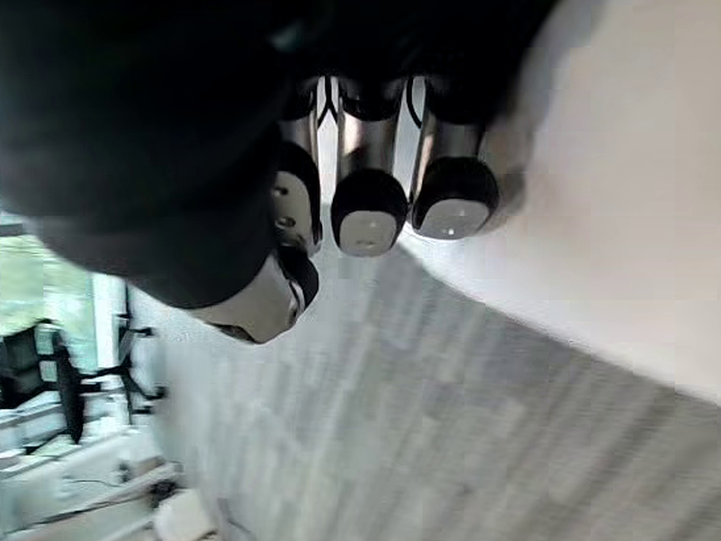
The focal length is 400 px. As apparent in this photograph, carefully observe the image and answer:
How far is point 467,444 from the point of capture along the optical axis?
91.5 centimetres

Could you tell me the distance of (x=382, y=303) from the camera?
1097 millimetres

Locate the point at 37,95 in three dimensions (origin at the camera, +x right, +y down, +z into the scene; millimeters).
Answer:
(-72, -39, 85)

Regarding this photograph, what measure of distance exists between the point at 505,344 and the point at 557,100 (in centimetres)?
74.4

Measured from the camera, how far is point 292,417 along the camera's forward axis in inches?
59.01

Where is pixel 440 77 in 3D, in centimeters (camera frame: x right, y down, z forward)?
(2.9, -7.1, 15.4)

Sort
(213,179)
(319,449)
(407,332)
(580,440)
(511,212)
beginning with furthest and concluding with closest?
(319,449)
(407,332)
(580,440)
(511,212)
(213,179)

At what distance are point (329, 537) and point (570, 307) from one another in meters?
1.514

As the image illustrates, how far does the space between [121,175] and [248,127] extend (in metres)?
0.037

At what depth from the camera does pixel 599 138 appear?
14.9cm

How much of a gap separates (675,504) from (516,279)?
2.379 ft

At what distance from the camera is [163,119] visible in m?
0.098

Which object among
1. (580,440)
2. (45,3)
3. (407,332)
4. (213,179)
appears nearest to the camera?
(45,3)

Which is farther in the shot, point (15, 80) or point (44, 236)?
point (44, 236)

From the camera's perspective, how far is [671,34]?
0.129 metres

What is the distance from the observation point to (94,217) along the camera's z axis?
11.1cm

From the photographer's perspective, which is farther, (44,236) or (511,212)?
(511,212)

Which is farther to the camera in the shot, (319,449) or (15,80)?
(319,449)

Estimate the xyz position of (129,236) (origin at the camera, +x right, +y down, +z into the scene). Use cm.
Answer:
(-7.2, -1.1, 11.9)

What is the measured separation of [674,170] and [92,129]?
0.554 ft

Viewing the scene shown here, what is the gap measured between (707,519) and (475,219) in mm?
764

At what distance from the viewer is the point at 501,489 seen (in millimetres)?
857

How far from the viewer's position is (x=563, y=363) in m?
0.755
